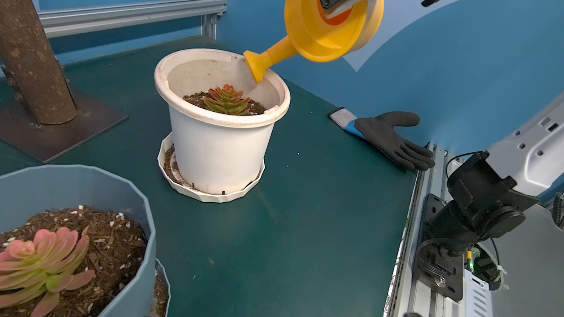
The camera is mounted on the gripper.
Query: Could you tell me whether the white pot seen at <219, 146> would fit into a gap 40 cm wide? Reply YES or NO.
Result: YES
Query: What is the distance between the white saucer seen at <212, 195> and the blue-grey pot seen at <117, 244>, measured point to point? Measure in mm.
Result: About 147 mm
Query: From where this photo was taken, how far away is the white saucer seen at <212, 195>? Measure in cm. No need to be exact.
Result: About 34 cm
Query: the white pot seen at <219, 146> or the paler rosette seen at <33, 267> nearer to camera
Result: The paler rosette
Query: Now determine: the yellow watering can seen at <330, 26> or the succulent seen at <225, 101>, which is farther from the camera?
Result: The succulent
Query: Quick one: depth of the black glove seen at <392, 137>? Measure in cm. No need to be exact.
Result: About 54 cm
